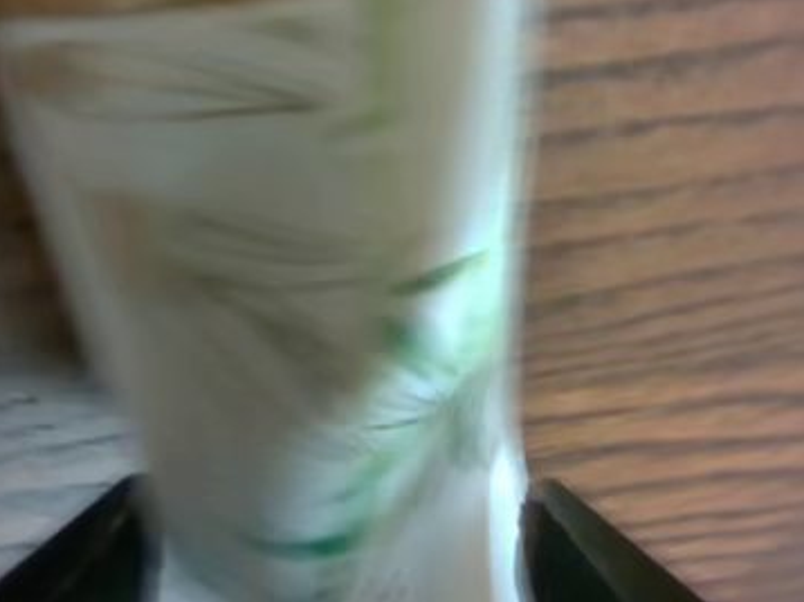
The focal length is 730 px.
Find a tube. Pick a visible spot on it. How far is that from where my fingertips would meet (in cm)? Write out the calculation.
Where the fingertips would meet: pixel (337, 518), depth ≈ 9.5 cm
Tube: pixel (252, 5), depth ≈ 8.3 cm
Ahead = object depth - fingertip depth = 8.3 - 9.5 = -1.2 cm
Right of the fingertips ≈ -1.0 cm
Down from the fingertips ≈ -6.3 cm
Total distance = √(ahead² + right² + down²) = √((-1.2)² + (-1.0)² + (-6.3)²) = 6.5 cm
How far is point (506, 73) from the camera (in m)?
0.10
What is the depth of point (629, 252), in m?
0.12
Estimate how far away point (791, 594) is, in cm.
16.7
